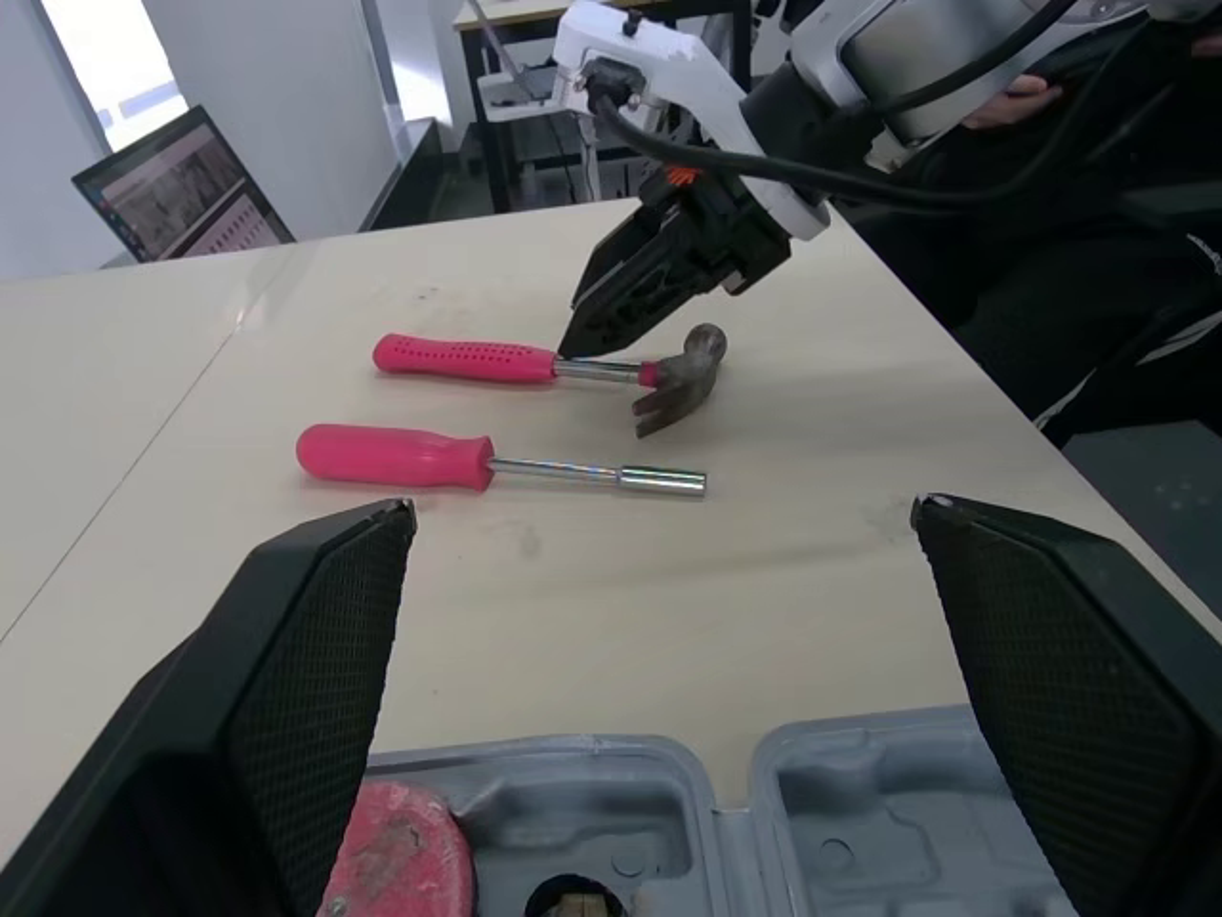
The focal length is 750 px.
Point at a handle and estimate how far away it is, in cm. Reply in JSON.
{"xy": [337, 453], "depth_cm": 31.7}
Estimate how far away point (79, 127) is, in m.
1.028
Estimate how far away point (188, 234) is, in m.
0.853
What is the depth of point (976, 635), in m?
0.086
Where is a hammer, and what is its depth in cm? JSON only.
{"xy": [680, 381], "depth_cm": 32.7}
